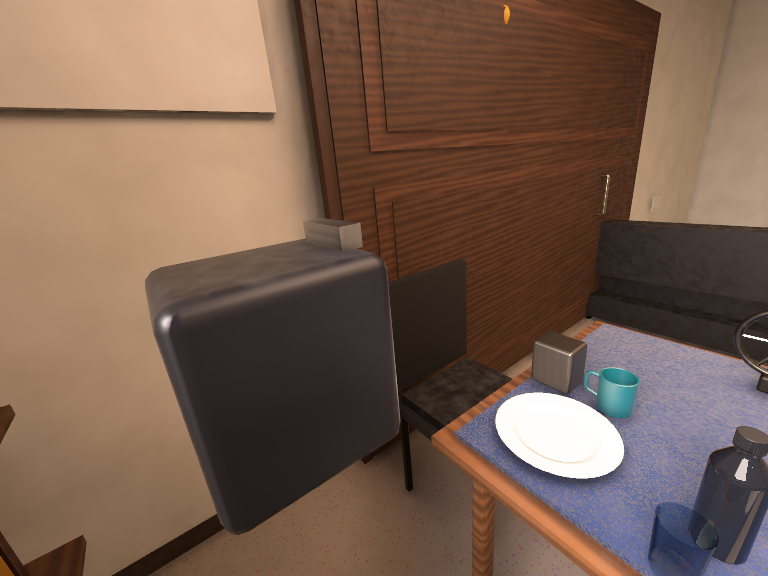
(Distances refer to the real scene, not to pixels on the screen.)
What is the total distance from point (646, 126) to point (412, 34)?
120.26 inches

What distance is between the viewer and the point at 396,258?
1470 mm

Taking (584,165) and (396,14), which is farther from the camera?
(584,165)

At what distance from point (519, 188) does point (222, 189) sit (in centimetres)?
153.3

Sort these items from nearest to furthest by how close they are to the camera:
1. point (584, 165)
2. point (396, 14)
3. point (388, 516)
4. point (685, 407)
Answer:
point (685, 407) < point (396, 14) < point (388, 516) < point (584, 165)

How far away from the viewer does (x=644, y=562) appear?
52.2 cm

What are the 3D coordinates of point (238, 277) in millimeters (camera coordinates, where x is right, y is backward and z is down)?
(-194, -445, -14)

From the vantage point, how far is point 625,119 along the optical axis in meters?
2.487

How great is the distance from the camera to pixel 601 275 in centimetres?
283.6

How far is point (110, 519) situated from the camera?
1161mm

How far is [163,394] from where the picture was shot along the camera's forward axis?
117.4cm

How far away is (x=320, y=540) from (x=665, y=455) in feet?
4.113

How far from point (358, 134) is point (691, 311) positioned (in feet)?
8.719

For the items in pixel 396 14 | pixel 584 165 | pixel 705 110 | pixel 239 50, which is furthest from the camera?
pixel 705 110

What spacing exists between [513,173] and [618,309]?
5.345ft

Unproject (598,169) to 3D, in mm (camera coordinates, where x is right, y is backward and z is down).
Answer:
(1547, -2405, -855)

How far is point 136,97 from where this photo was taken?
0.940 m

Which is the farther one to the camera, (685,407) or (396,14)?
(396,14)

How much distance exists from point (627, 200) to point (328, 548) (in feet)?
10.940

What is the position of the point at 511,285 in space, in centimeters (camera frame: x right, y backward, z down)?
(78.6, -205.7, -1.5)

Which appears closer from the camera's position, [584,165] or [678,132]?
[584,165]

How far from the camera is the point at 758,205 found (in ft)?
13.301

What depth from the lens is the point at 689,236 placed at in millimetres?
2222
